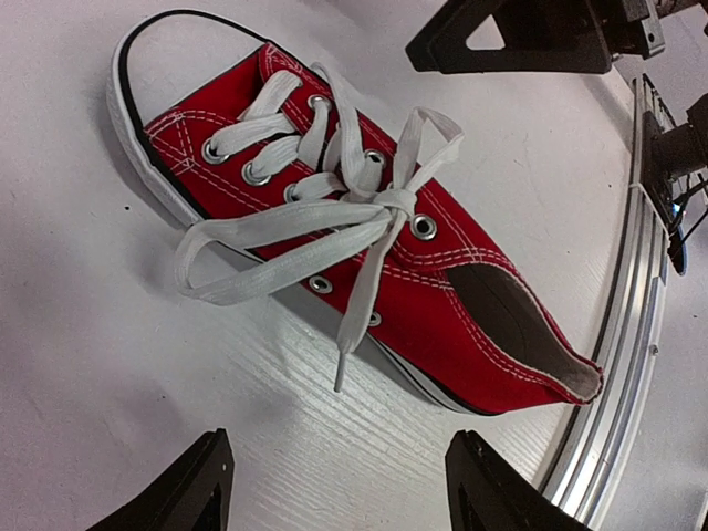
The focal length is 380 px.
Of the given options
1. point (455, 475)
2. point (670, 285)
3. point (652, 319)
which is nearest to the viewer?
point (455, 475)

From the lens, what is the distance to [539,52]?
128mm

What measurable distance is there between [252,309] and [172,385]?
47 millimetres

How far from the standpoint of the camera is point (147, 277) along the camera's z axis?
14.0cm

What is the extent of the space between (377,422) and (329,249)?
0.105 meters

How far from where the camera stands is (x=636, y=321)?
0.262 metres

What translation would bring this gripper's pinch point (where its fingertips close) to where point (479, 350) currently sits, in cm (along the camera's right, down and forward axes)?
(4.8, -1.9, 3.4)

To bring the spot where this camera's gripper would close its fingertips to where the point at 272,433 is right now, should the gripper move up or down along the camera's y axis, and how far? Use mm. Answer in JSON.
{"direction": "down", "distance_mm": 22}

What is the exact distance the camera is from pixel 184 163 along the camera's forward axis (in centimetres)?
11.7

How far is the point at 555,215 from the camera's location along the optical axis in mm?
256

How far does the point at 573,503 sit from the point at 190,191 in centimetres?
29.9

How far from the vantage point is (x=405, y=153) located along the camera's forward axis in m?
0.137

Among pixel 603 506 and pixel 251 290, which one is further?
pixel 603 506

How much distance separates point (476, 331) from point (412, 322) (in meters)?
0.024

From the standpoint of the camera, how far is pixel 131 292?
0.136 meters

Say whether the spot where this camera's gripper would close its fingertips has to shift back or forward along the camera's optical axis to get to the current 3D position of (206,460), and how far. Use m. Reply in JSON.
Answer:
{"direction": "back", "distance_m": 0.018}

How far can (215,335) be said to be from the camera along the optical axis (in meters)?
0.146

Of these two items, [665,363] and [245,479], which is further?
[665,363]

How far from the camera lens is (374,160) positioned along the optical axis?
0.138 meters

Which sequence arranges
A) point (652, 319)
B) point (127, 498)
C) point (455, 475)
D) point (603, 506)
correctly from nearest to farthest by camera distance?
point (455, 475)
point (127, 498)
point (603, 506)
point (652, 319)

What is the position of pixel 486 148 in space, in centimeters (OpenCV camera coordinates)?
(9.7, -7.5, 23.7)

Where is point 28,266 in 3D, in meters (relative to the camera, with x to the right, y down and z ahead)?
(-0.132, 0.003, 0.119)

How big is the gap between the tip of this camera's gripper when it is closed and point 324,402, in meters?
0.066

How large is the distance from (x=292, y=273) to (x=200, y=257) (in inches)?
2.70

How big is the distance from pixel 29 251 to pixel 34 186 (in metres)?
0.030

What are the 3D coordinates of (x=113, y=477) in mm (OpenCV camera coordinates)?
(-93, 88, 115)

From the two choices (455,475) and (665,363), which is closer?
(455,475)
